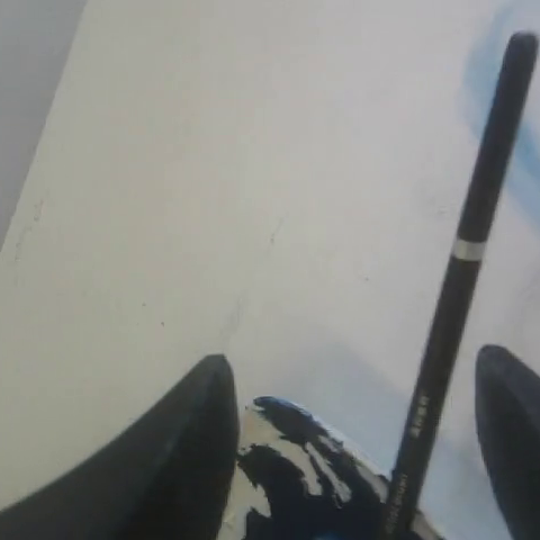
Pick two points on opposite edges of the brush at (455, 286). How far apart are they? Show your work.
Real span ~ 1.1 cm
Edge pixels: (444, 283), (474, 291)
Apparent span = sqrt((474 - 444)**2 + (291 - 283)**2) = 31 px
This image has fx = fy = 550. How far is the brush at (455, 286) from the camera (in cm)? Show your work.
Depth = focal length * real span / apparent span = 550 * 1.1 / 31 = 19.5 cm
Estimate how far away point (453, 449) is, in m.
0.204
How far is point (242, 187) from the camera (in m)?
0.275
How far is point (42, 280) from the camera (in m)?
0.415
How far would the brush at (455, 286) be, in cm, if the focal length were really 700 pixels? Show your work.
Depth = focal length * real span / apparent span = 700 * 1.1 / 31 = 24.8 cm
